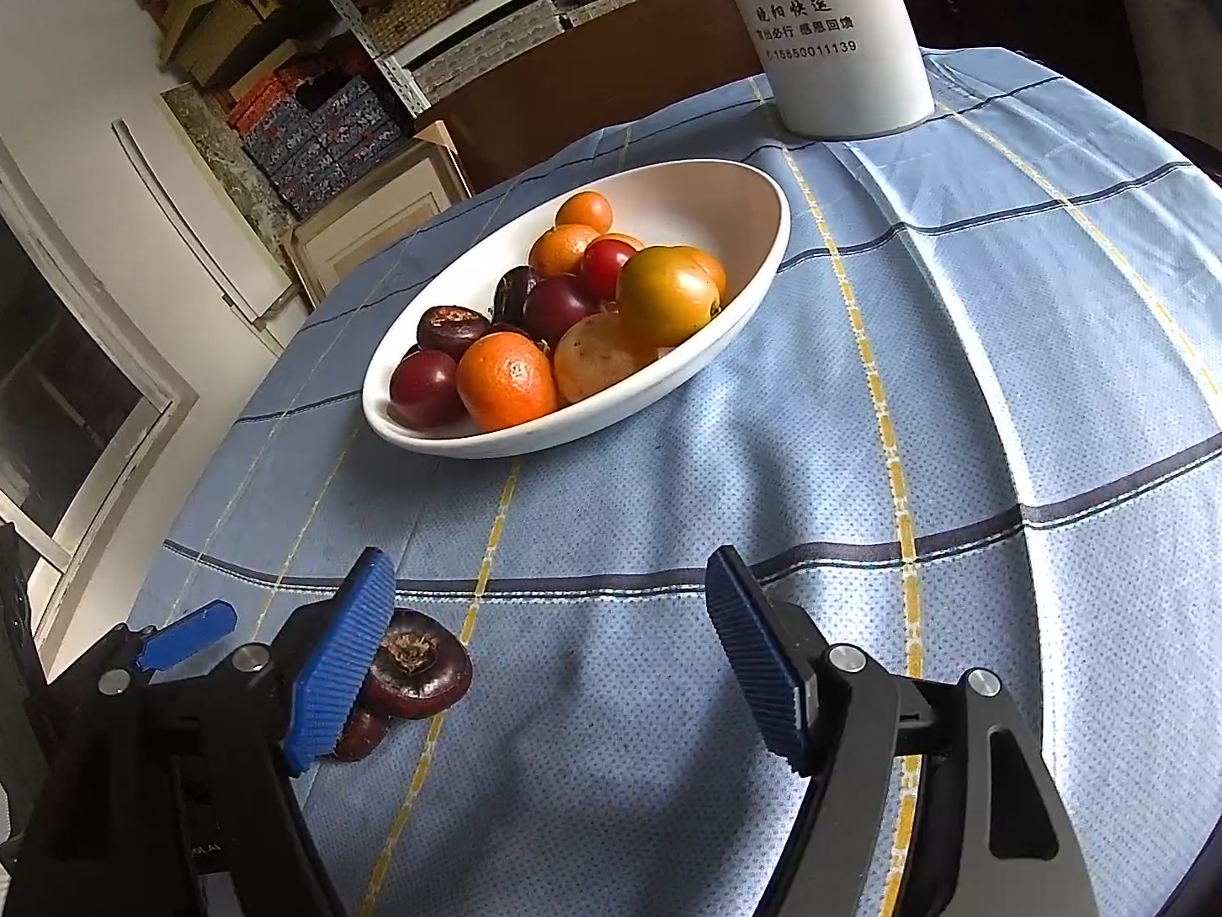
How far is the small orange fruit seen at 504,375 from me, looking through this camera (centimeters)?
About 20.0 cm

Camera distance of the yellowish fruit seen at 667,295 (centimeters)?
About 17.4 cm

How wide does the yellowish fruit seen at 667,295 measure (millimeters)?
About 35 mm

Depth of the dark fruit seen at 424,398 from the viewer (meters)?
About 0.246 m

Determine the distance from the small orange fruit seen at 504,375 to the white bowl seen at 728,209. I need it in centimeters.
About 17.5 cm

